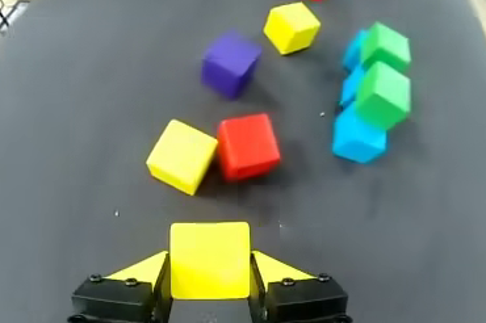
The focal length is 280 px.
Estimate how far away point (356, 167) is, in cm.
19.4
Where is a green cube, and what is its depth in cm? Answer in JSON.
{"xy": [382, 104], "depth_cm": 15.1}
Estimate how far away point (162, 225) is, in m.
0.17
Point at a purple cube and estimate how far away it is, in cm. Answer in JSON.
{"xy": [230, 59], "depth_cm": 17.5}
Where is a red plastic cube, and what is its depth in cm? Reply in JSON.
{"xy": [247, 147], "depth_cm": 15.8}
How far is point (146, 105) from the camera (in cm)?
19.4
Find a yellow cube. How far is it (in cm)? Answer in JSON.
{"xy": [180, 156], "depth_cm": 15.1}
